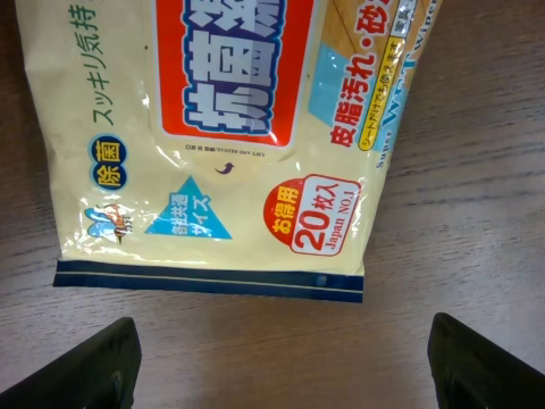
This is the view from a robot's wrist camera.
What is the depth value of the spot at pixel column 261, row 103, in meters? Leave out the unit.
0.117
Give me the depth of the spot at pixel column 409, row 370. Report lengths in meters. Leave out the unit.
0.228
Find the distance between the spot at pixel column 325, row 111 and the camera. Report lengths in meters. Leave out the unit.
0.117
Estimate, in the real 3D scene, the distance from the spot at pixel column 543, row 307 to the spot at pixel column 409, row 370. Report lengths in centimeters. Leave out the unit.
8.7
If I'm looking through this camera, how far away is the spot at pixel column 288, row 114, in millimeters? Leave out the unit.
118
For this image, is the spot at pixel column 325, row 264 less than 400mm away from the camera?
Yes.
